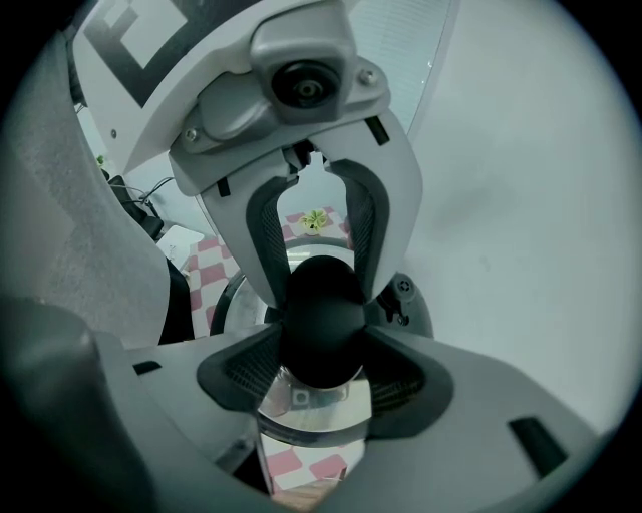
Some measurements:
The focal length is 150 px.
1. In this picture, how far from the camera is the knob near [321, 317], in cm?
About 8.4 centimeters.
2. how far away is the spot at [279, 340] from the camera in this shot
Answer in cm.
Close to 7.6 centimeters.
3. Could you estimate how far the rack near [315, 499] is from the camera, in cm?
I can't see the rack here.
